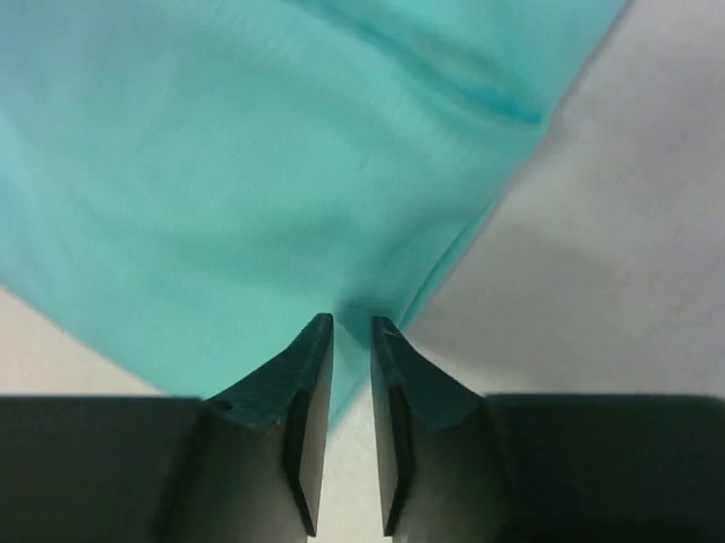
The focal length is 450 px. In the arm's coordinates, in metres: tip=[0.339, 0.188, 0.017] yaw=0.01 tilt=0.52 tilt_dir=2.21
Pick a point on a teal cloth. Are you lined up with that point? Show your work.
Teal cloth: pixel (228, 170)
Going straight down, the gripper lands at: (361, 311)
Gap right in the image: about -0.048 m
Gap up in the image: about 0.046 m
Image right, in the arm's axes = (cos(yaw), sin(yaw)) = (cos(0.01), sin(0.01)) = (1.000, 0.010)
Image up, in the arm's axes = (-sin(yaw), cos(yaw)) = (-0.010, 1.000)
Move = gap right * image right + gap up * image up = -0.048 * (1.000, 0.010) + 0.046 * (-0.010, 1.000) = (-0.048, 0.046) m
Goal = tip + move = (0.339, 0.188) + (-0.048, 0.046) = (0.291, 0.234) m
Distance to move = sqrt((-0.048)^2 + 0.046^2) = 0.066 m
Lined up (within 0.02 m)? 0.066 >= 0.02, so no
